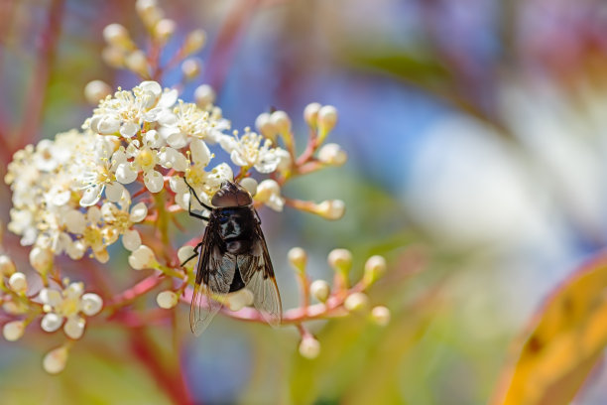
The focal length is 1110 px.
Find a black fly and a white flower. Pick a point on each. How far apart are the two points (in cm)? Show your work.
Black fly: pixel (231, 259), depth ~ 14.0 cm
White flower: pixel (252, 152), depth ~ 14.0 cm
Offset in the image plane ~ 1.4 cm
Depth offset = 14.0 - 14.0 = 0.0 cm
Total distance = sqrt(offset in the image plane**2 + depth offset**2) = sqrt(1.4**2 + 0.0**2) = 1.4 cm
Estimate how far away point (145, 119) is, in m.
0.129
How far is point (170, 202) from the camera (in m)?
0.138
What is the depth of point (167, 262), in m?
0.136
